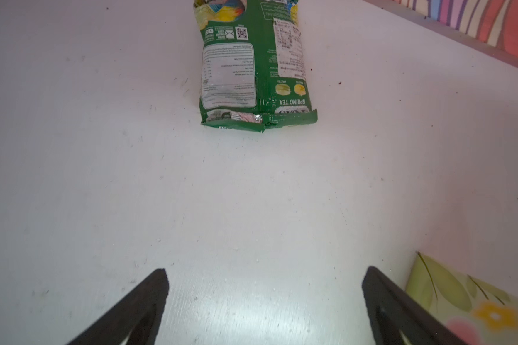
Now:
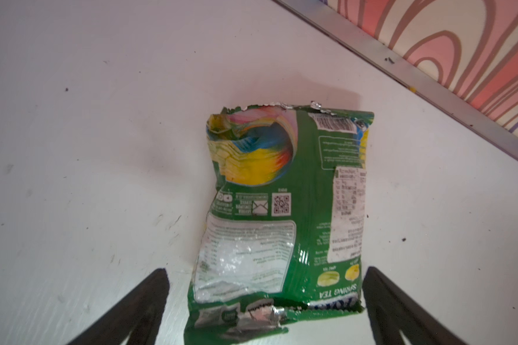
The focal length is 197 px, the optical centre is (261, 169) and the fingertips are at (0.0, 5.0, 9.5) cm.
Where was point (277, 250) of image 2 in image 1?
[246, 66]
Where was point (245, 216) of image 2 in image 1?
[222, 40]
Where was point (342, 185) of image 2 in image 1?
[280, 29]
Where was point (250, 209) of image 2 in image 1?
[224, 35]
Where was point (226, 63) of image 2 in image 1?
out of view
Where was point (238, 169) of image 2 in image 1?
[214, 15]
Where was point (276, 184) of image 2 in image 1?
[236, 22]
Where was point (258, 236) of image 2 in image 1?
[231, 53]
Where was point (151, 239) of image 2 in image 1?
[172, 93]
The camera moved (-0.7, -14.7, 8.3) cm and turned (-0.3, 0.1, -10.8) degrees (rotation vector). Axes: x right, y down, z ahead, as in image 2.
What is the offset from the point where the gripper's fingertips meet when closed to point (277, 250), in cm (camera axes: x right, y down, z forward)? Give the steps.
Same point in image 1: (246, 66)
Lens distortion: small, but non-square pixels can throw off triangulation
Depth ≈ 11.8 cm
Right of the camera ≈ 1.0 cm
Down from the camera ≈ 4.5 cm
From the fingertips = (right, down, depth) − fingertips = (1.0, 4.5, 11.8) − (0.0, 5.0, 9.5) = (1.0, -0.5, 2.3) cm
Between the fingers? no
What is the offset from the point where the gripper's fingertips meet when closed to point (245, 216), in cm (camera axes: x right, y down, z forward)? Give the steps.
Same point in image 1: (222, 40)
Lens distortion: small, but non-square pixels can throw off triangulation
Depth ≈ 10.8 cm
Right of the camera ≈ -0.9 cm
Down from the camera ≈ 2.4 cm
From the fingertips = (right, down, depth) − fingertips = (-0.9, 2.4, 10.8) − (0.0, 5.0, 9.5) = (-0.9, -2.6, 1.3) cm
Between the fingers? no
